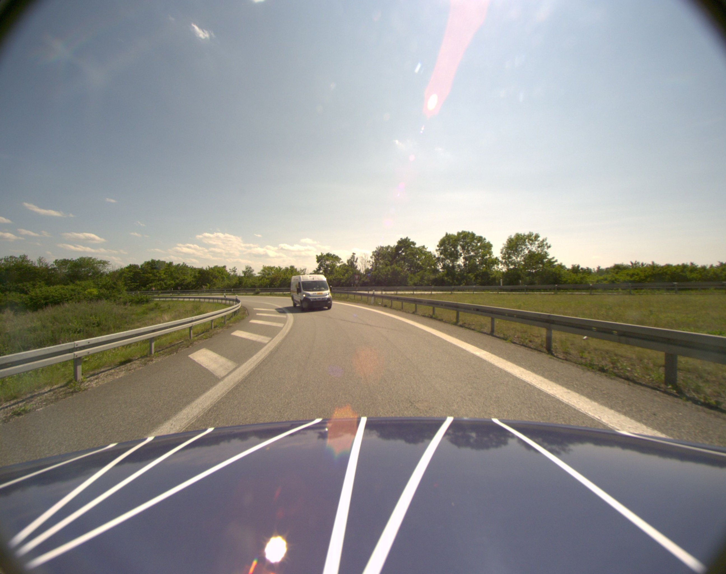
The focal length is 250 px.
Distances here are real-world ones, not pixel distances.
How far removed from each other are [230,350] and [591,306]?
16.0 metres

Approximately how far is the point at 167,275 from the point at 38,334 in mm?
65583

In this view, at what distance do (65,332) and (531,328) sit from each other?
3635 cm

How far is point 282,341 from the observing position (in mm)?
8201

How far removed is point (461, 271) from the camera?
36240 mm

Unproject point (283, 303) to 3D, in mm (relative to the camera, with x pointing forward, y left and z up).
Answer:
(26185, 8360, -1440)

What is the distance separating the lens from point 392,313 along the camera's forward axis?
14.1m

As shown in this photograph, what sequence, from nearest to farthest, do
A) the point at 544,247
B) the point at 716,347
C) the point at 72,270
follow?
1. the point at 716,347
2. the point at 544,247
3. the point at 72,270

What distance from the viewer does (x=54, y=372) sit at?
4.33 meters

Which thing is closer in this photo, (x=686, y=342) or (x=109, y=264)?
(x=686, y=342)

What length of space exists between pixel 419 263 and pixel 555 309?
33922 mm

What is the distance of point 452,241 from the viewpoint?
1636 inches

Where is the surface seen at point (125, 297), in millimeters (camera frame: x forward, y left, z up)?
(43346, 40603, -1303)

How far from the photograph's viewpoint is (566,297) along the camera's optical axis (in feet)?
58.6

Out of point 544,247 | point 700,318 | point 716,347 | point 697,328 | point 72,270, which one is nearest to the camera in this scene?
point 716,347

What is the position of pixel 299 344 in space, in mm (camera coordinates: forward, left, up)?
(7755, 1964, -1641)

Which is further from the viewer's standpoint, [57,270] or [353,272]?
[57,270]

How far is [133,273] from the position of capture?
243 ft

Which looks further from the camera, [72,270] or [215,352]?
[72,270]

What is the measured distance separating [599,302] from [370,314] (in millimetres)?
12993

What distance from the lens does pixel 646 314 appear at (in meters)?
9.78

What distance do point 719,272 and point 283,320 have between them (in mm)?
38808

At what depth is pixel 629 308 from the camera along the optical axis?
1127 centimetres
